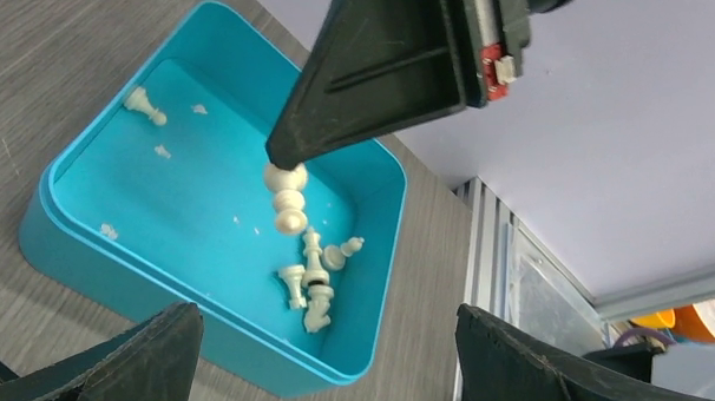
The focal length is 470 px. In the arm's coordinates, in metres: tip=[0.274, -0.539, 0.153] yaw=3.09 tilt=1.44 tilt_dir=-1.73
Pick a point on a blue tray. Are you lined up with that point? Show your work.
Blue tray: pixel (142, 228)
Spot straight below the gripper: (170, 396)
Gap right in the image ≈ -0.034 m
Gap up in the image ≈ 0.086 m
Image right, in the arm's axes = (cos(yaw), sin(yaw)) = (cos(3.09), sin(3.09)) = (-0.999, 0.052)
Image up, in the arm's axes = (-sin(yaw), cos(yaw)) = (-0.052, -0.999)
Move = gap right * image right + gap up * image up = -0.034 * (-0.999, 0.052) + 0.086 * (-0.052, -0.999) = (0.029, -0.088) m
Goal = tip + move = (0.274, -0.539) + (0.029, -0.088) = (0.303, -0.627) m
Length of the move = sqrt(0.029^2 + (-0.088)^2) = 0.093 m
Lined up (within 0.02 m)? 0.093 >= 0.02, so no
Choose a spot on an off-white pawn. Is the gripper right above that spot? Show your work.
Off-white pawn: pixel (286, 185)
Spot straight below the gripper: (170, 396)
Gap right in the image ≈ -0.006 m (measured in the arm's xy plane; from this camera angle, the point appears right of the landing spot)
Gap up in the image ≈ 0.063 m
Image right, in the arm's axes = (cos(yaw), sin(yaw)) = (cos(3.09), sin(3.09)) = (-0.999, 0.052)
Image up, in the arm's axes = (-sin(yaw), cos(yaw)) = (-0.052, -0.999)
Move = gap right * image right + gap up * image up = -0.006 * (-0.999, 0.052) + 0.063 * (-0.052, -0.999) = (0.003, -0.063) m
Goal = tip + move = (0.274, -0.539) + (0.003, -0.063) = (0.277, -0.602) m
Length of the move = sqrt(0.003^2 + (-0.063)^2) = 0.063 m
Lined up (within 0.02 m)? 0.063 >= 0.02, so no
